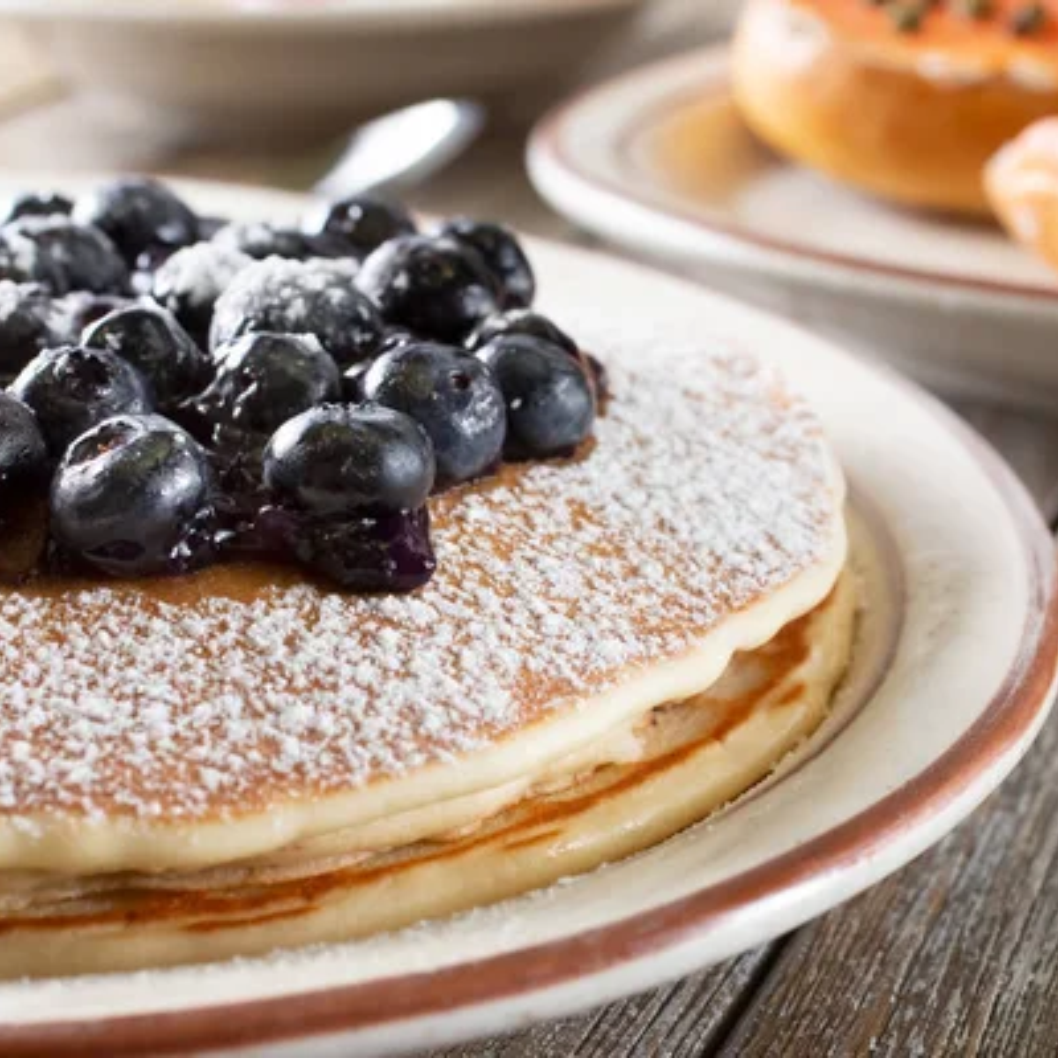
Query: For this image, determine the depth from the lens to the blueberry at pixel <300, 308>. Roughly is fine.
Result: 27 cm.
